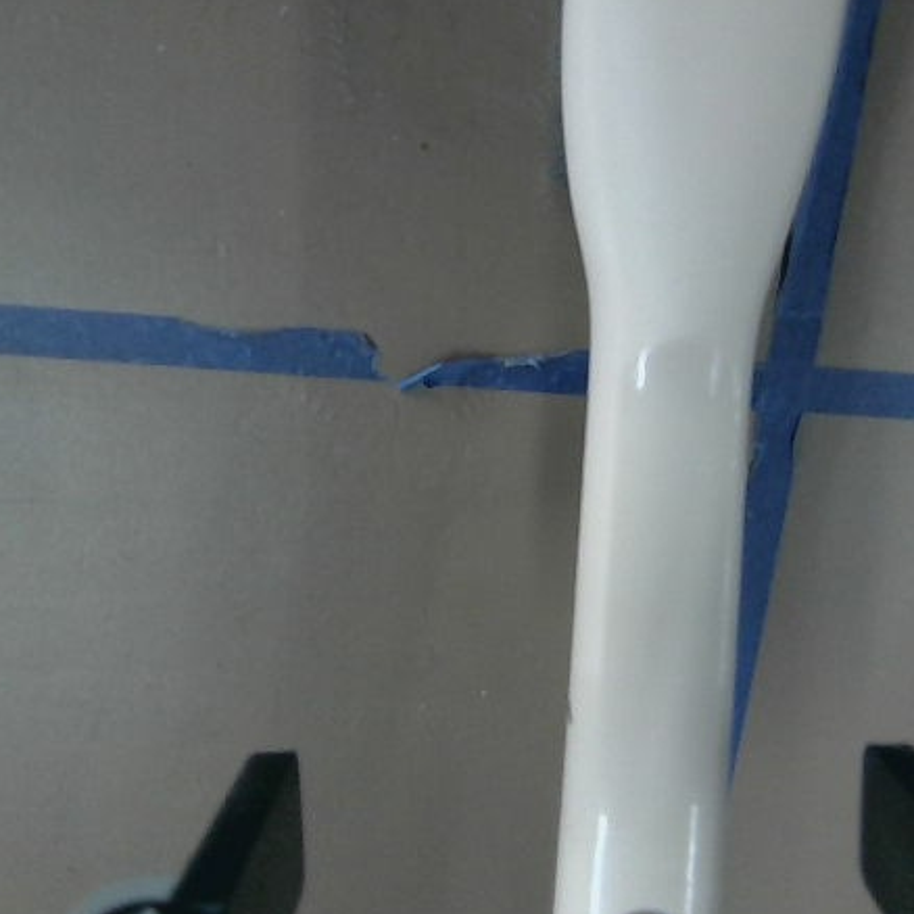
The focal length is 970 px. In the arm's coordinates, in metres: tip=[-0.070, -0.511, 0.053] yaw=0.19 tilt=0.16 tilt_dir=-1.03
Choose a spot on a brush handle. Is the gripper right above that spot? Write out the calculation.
Brush handle: at (702, 26)
Where the gripper would land: (577, 775)
Offset right in the image ≈ 0.017 m
Offset up in the image ≈ 0.115 m
Image right, in the arm's axes = (cos(yaw), sin(yaw)) = (cos(0.19), sin(0.19)) = (0.982, 0.189)
Image up, in the arm's axes = (-sin(yaw), cos(yaw)) = (-0.189, 0.982)
Move = offset right × image right + offset up × image up = 0.017 × (0.982, 0.189) + 0.115 × (-0.189, 0.982) = (-0.005, 0.116) m
Target = tip + move = (-0.070, -0.511) + (-0.005, 0.116) = (-0.075, -0.395) m
Length of the move = √((-0.005)² + 0.116²) = 0.116 m
Lined up (within 0.02 m)? 0.116 ≥ 0.02, so no
